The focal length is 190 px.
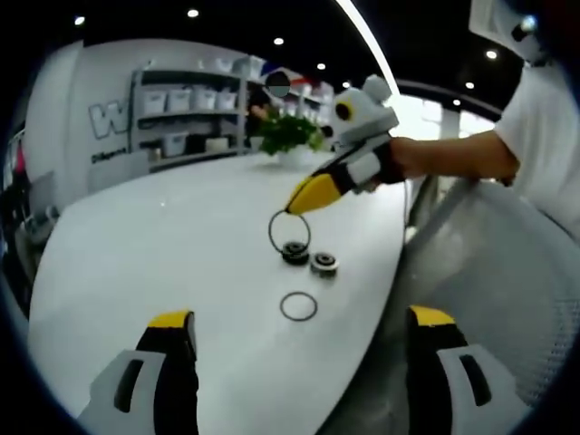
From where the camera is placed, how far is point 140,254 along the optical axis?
0.262 meters

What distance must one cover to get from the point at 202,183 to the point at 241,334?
63.0 cm

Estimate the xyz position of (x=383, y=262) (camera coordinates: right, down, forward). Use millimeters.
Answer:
(148, 68, 298)

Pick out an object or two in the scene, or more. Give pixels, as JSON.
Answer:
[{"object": "held ring", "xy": [270, 234]}]

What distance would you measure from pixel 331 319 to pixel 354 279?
82 millimetres

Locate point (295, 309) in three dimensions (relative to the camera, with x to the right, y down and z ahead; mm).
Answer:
(-1, 102, 210)

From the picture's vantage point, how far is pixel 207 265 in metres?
0.266

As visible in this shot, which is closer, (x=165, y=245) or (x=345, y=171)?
(x=345, y=171)

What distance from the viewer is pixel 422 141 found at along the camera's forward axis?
20.6cm

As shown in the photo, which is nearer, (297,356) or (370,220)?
(297,356)

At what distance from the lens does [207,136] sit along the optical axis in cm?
244.3

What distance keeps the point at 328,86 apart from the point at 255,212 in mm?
4886

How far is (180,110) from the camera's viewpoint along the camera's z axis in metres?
1.557

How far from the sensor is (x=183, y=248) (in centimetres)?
29.6

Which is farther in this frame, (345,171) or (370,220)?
(370,220)

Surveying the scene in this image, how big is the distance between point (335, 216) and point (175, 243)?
356 millimetres

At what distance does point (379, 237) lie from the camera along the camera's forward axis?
372 millimetres

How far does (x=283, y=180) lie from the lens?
0.723 m
